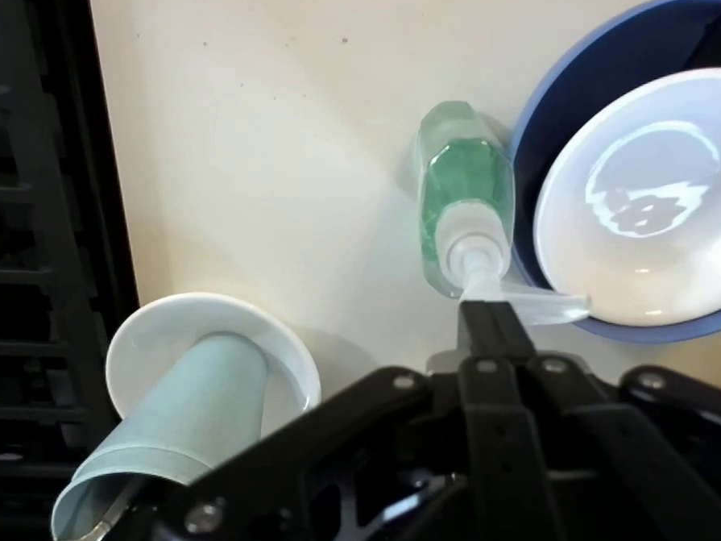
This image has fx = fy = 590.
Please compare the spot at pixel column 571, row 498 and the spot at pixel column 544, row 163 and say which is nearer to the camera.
the spot at pixel column 571, row 498

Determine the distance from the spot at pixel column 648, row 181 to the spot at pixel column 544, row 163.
approx. 0.058 metres

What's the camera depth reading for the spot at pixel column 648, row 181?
approx. 0.306 metres

